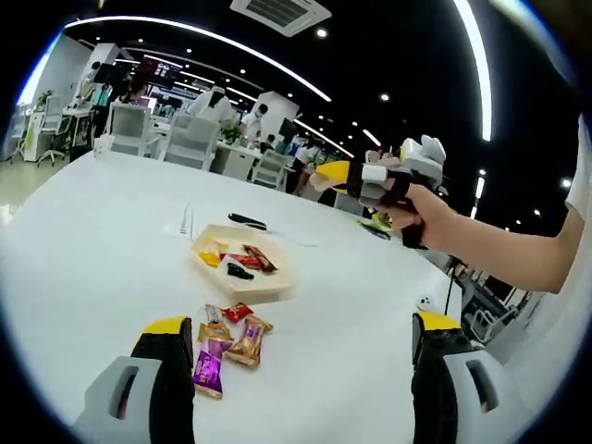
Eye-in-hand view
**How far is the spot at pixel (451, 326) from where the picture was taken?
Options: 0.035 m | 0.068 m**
0.068 m

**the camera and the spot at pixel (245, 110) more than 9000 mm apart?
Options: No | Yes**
No

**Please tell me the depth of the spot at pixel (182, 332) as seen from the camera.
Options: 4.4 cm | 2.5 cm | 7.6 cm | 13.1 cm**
7.6 cm

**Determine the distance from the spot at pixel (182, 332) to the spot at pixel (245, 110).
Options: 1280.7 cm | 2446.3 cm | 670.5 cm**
670.5 cm

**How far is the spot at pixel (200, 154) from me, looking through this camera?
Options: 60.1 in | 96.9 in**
60.1 in

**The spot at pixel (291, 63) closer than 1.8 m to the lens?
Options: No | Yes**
No

